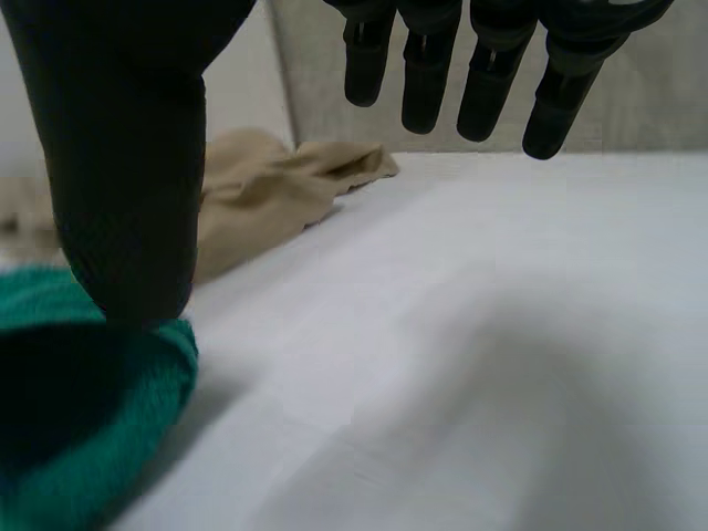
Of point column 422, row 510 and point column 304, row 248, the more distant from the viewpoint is point column 304, row 248.
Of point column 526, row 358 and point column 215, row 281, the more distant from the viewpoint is point column 215, row 281.
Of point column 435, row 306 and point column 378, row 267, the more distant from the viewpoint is point column 378, row 267.
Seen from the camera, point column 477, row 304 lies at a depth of 27 cm.
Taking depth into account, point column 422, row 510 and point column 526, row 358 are 10 cm apart.
